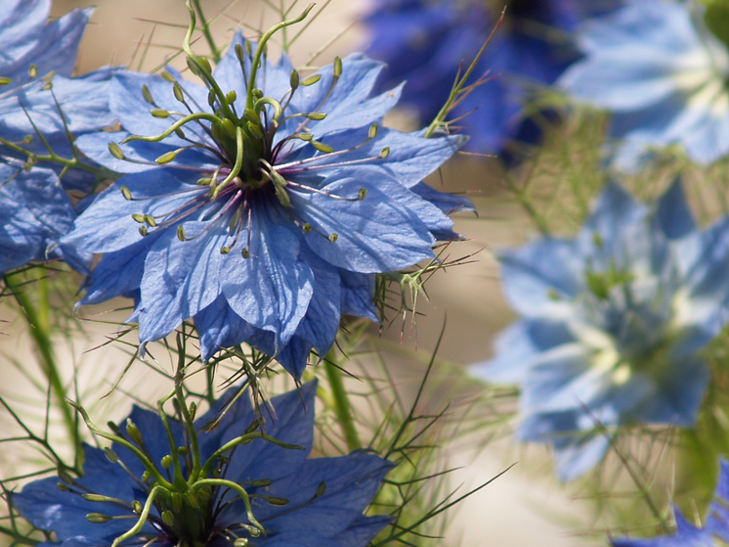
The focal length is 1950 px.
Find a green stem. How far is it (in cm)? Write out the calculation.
Pixel: (46, 350)
Opposite edges: (20, 271), (80, 464)
Span in pixels = √((80 - 20)² + (464 - 271)²) = 202 px
Real span ≈ 2.3 cm
Depth = focal length × real span / span in pixels = 1950 × 2.3 / 202 = 22.2 cm
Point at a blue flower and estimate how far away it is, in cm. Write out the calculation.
Pixel: (257, 202)
Opposite edges: (77, 224), (457, 199)
Span in pixels = √((457 - 77)² + (224 - 199)²) = 381 px
Real span ≈ 3.8 cm
Depth = focal length × real span / span in pixels = 1950 × 3.8 / 381 = 19.4 cm
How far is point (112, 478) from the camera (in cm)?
20.8
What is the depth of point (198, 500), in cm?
20.0
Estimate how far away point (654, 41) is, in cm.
25.7
